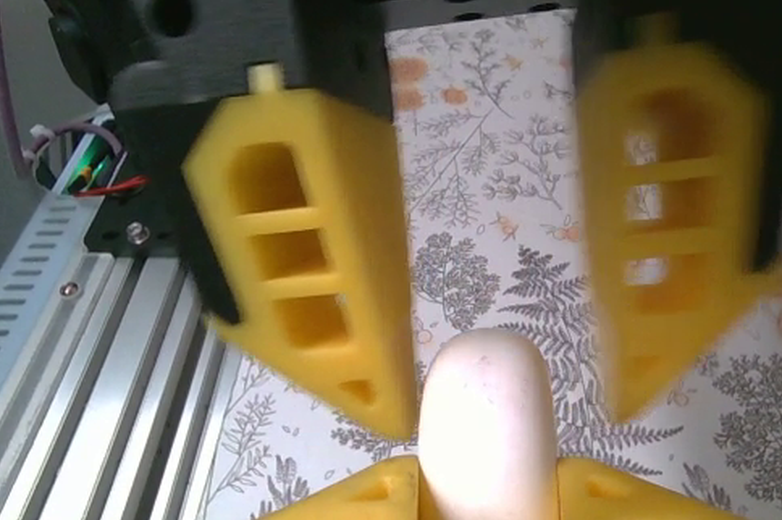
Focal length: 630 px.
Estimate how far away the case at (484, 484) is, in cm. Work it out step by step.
Real size ≈ 1.9 cm
Opposite edges: (419, 486), (558, 483)
Size in the image = √((558 − 419)² + (486 − 483)²) = 139 px
Distance from the camera = focal length × real size ÷ size in the image = 630 × 1.9 ÷ 139 = 8.6 cm
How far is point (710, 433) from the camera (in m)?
0.32
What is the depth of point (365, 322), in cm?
9.5
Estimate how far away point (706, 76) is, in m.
0.08
